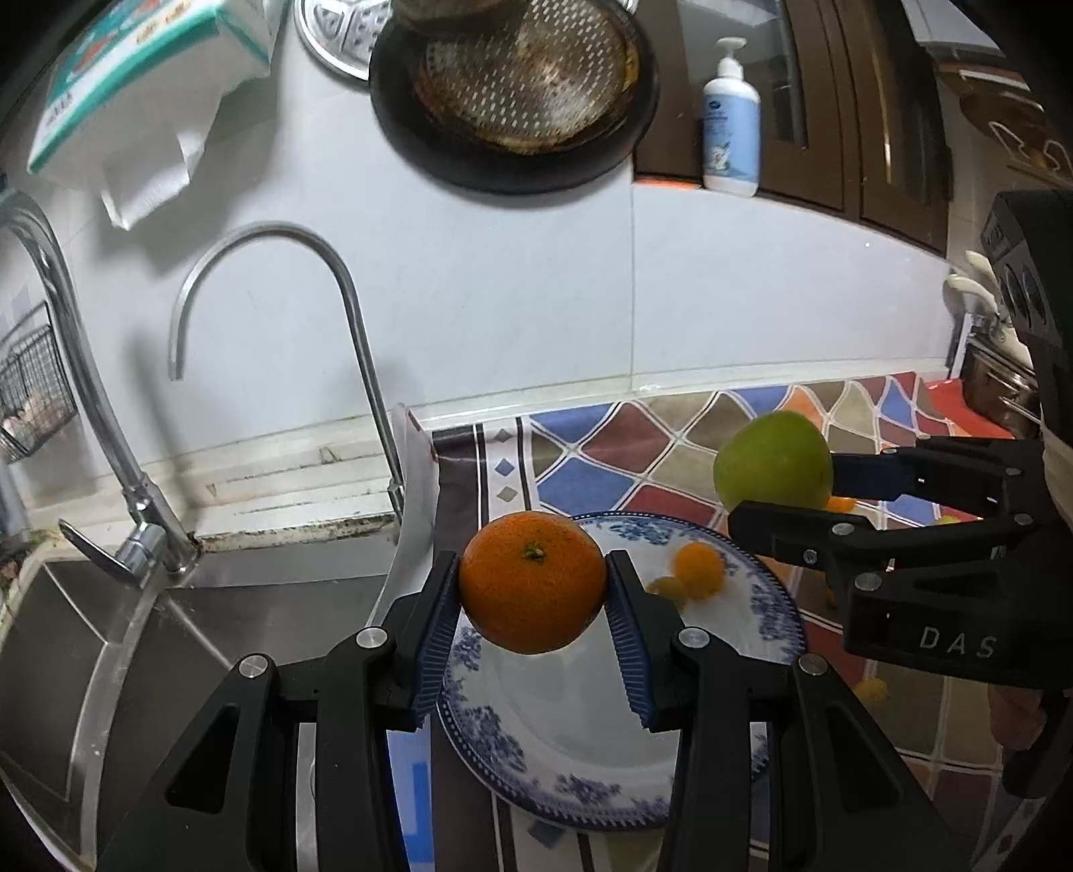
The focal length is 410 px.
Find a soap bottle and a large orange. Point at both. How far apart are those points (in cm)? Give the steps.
Soap bottle: at (731, 161), depth ≈ 29.3 cm
Large orange: at (530, 573), depth ≈ 9.3 cm
Offset in the image plane ≈ 37.2 cm
Depth offset = 29.3 − 9.3 = 20.0 cm
Straight-line distance = √(offset in the image plane² + depth offset²) = √(37.2² + 20.0²) = 42.2 cm
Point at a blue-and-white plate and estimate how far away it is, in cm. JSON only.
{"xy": [549, 731], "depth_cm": 17.6}
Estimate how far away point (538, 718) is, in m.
0.184
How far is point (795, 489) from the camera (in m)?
0.124
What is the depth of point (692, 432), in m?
0.396
